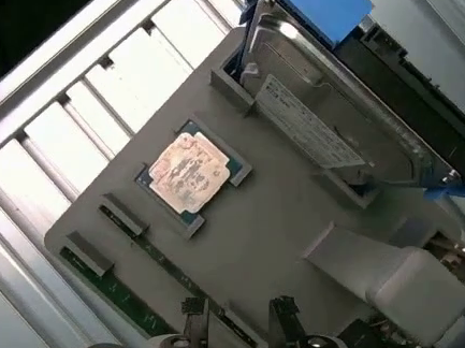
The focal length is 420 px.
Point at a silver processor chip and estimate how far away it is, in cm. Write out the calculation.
Location: (189, 172)
Opposite edges: (164, 200), (214, 145)
Size in the image = √((214 - 164)² + (200 - 145)²) = 74 px
Actual size ≈ 4.9 cm
Depth = focal length × actual size / size in the image = 420 × 4.9 / 74 = 27.8 cm
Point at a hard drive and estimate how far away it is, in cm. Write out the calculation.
Location: (351, 102)
Opposite edges: (255, 12), (448, 185)
Size in the image = √((448 - 255)² + (185 - 12)²) = 259 px
Actual size ≈ 9.8 cm
Depth = focal length × actual size / size in the image = 420 × 9.8 / 259 = 15.9 cm
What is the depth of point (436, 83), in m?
0.303
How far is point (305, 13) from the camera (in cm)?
14.0
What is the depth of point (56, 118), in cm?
29.9
